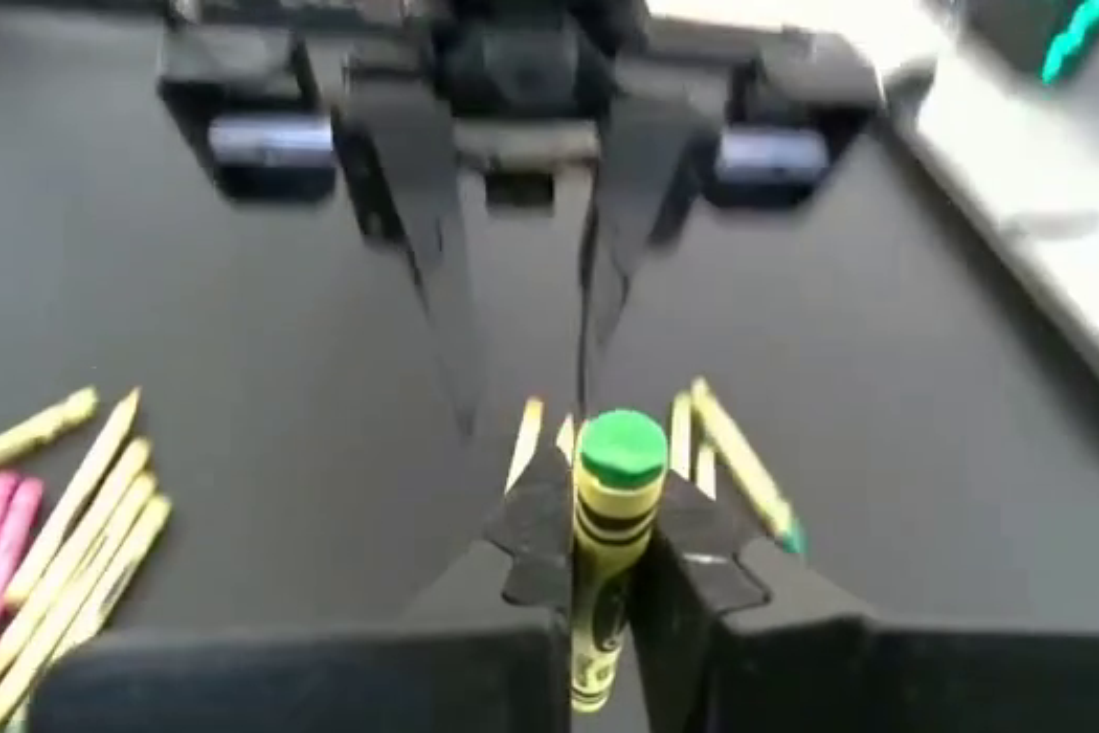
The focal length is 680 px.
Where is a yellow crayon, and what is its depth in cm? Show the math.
Location: (116, 430)
Edges: (10, 604), (139, 391)
Apparent size = sqrt((139 - 10)^2 + (604 - 391)^2) = 249 px
Actual size: about 9.5 cm
Depth = focal length * actual size / apparent size = 680 * 9.5 / 249 = 25.9 cm
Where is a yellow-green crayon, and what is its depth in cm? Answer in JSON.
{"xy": [622, 442], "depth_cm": 7.8}
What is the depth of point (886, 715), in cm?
4.0
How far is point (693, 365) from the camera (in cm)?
36.6
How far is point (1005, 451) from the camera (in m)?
0.357
